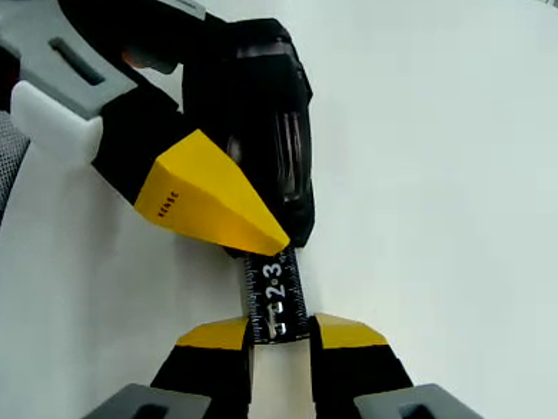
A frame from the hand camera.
<question>Please tell me the depth of the tape measure located at (271, 105) as seen from the camera. Report lengths in cm. Roughly is fine.</question>
<answer>9 cm</answer>
<question>If I'm looking through this camera, how far away is the point at (153, 263)? Report lengths in cm. Roughly is fine.</question>
<answer>14 cm</answer>
<question>Tell me the distance from the viewpoint to the point at (39, 335). Report lengths in cm. Roughly is fine.</question>
<answer>12 cm</answer>
<question>Along the viewing direction, how far away is the point at (397, 143)? Report lengths in cm. Roughly is fine.</question>
<answer>17 cm</answer>
<question>How far from the camera would you say the point at (132, 282) is? Report lengths in cm. Roughly is fine.</question>
<answer>14 cm</answer>
<question>What is the depth value of the point at (399, 40)? Report lengths in cm. Roughly is fine.</question>
<answer>23 cm</answer>
<question>From this vantage point, how far off is the point at (447, 82)? Report lengths in cm. Roughly is fine.</question>
<answer>20 cm</answer>
